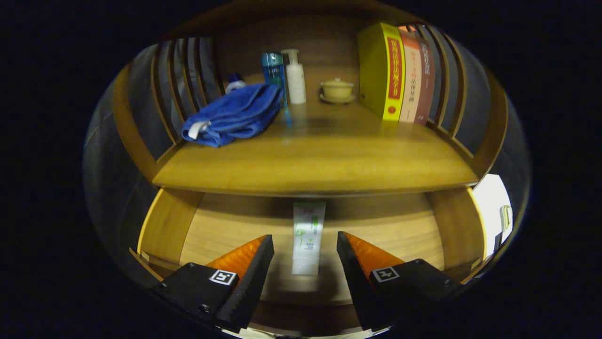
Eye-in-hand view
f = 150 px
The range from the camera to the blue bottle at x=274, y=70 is 31.1 cm.
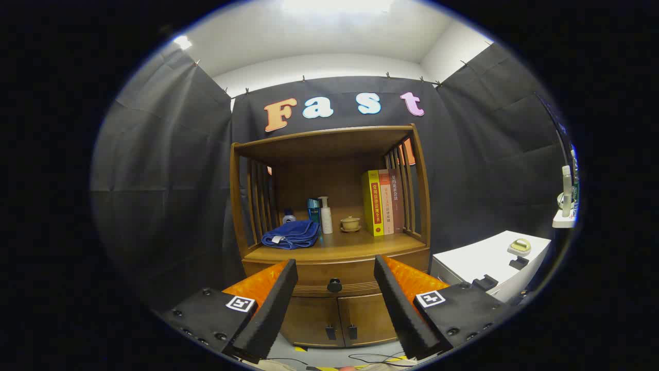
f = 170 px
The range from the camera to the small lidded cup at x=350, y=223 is 73.7 cm.
